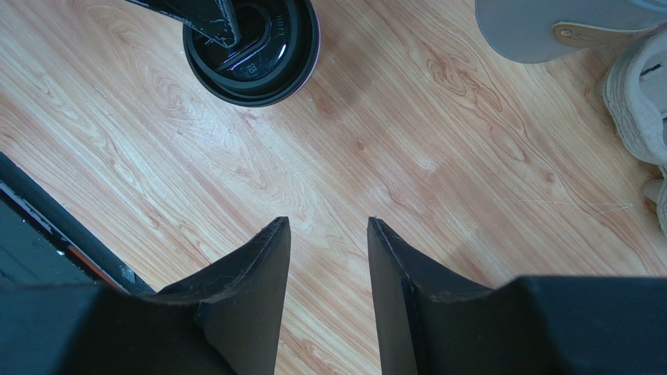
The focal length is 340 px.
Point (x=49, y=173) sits 0.338 m from the camera.
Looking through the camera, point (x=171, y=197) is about 0.337 m away.
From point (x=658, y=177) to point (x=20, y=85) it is 0.617 m.
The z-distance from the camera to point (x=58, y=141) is 0.332 m.
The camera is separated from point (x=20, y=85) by 0.325 m.
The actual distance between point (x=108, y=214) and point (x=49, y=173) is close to 0.071 m.
